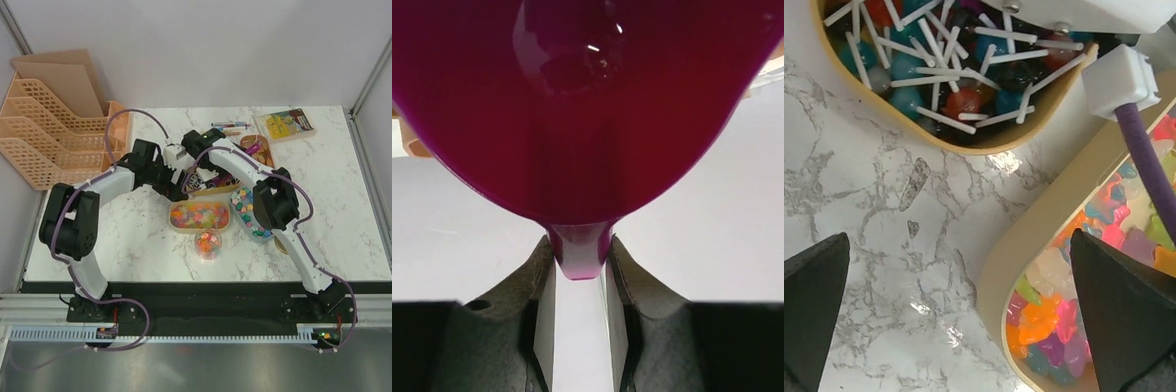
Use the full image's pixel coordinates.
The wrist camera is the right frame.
Q: Is the separation between the beige tray located at (1005,271) and the tool tip below 80 mm?
A) Yes
B) No
A: A
Q: How far is the wooden oval tray located at (976,149) from where the fingertips are?
A) 38 mm
B) 26 mm
C) 18 mm
D) 56 mm
A: A
